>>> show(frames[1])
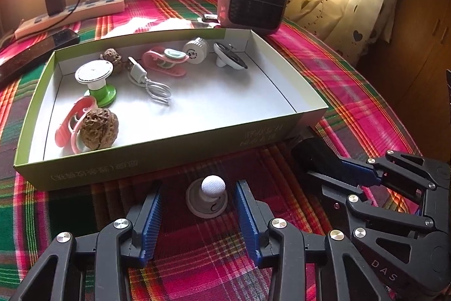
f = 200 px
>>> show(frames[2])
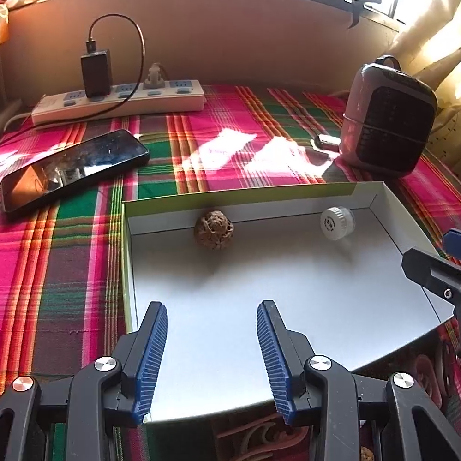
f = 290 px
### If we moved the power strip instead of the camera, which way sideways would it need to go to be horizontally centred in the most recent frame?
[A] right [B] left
[A] right

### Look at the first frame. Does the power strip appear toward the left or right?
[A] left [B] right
[A] left

